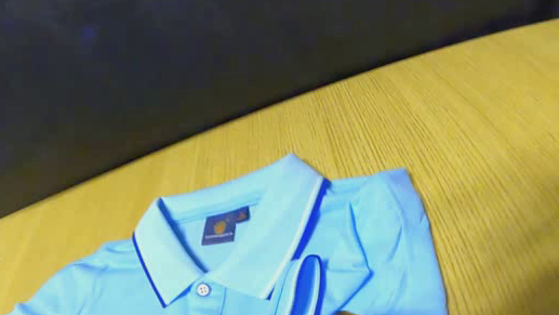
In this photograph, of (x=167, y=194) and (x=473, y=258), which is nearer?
(x=473, y=258)

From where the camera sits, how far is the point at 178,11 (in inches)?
10.80

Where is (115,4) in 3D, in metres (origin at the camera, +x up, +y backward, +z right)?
(0.158, -0.255, -0.142)

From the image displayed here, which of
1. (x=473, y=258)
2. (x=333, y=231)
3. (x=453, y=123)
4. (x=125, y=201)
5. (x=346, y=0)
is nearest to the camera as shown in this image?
(x=473, y=258)

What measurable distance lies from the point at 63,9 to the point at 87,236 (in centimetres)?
26.2

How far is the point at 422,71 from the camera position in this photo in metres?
0.322

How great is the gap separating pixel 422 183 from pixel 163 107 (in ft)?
0.859

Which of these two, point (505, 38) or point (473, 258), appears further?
point (505, 38)

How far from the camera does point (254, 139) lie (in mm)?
335

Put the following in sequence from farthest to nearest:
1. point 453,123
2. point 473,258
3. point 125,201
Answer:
point 125,201, point 453,123, point 473,258

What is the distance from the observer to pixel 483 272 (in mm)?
161

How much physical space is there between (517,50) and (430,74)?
0.119 m

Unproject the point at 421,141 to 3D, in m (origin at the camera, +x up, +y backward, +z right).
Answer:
(0.015, -0.256, 0.112)

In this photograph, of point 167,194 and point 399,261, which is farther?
point 167,194

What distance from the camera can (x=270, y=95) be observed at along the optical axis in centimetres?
35.6

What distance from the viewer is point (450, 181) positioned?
0.217 meters

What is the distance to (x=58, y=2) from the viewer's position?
23.7 cm

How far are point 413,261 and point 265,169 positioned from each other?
5.79 inches

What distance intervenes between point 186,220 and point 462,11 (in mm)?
374

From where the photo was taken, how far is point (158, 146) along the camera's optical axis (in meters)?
0.381

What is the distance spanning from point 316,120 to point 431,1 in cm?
19.4

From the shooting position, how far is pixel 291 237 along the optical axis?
219mm

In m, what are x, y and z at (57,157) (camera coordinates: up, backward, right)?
(0.003, -0.363, -0.272)
